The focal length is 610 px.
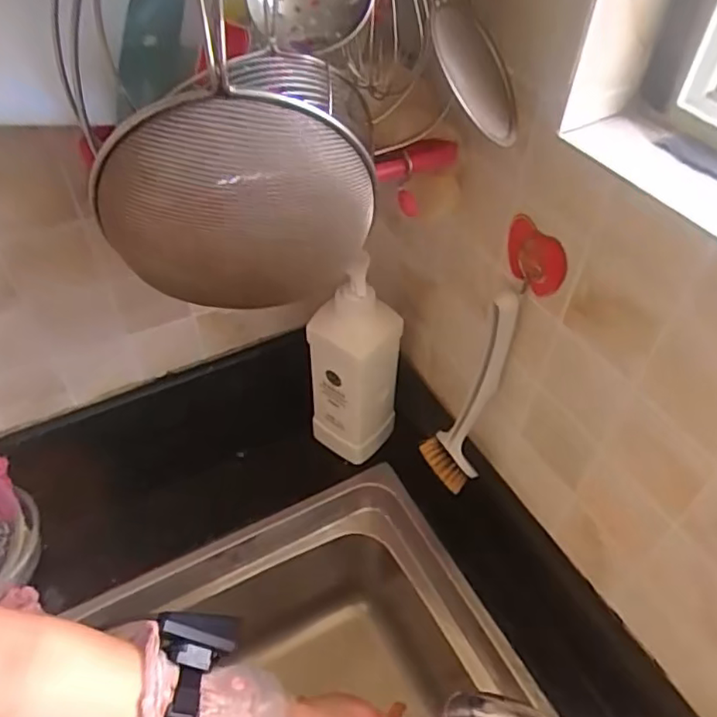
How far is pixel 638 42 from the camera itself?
40.0cm

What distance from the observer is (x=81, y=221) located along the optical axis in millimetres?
540

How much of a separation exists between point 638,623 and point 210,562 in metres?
0.43

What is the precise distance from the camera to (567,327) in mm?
470

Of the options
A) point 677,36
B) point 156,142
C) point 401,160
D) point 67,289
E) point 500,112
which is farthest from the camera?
point 67,289

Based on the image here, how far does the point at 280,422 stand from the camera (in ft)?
2.53

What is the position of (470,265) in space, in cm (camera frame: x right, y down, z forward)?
(10.0, -8.3, 54.8)

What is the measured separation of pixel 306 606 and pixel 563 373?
0.54 metres

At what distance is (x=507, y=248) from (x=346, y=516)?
1.291ft

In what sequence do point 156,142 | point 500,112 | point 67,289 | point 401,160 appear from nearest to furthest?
point 156,142, point 500,112, point 401,160, point 67,289

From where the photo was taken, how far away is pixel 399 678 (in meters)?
0.80

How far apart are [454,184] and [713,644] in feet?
1.31

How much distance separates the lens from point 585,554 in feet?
1.81

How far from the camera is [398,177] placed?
0.47m

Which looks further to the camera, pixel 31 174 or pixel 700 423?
pixel 31 174

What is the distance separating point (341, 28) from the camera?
0.34 metres

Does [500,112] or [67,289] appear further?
[67,289]

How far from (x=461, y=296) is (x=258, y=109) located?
1.013 feet

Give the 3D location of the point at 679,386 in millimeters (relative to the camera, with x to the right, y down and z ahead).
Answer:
(205, 18, 392)

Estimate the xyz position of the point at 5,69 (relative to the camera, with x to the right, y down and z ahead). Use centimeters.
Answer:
(-20.8, -17.0, 36.1)

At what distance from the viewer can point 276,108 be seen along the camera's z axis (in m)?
0.33

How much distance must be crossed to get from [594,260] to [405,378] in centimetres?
37.5

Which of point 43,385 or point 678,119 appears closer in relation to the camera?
point 678,119
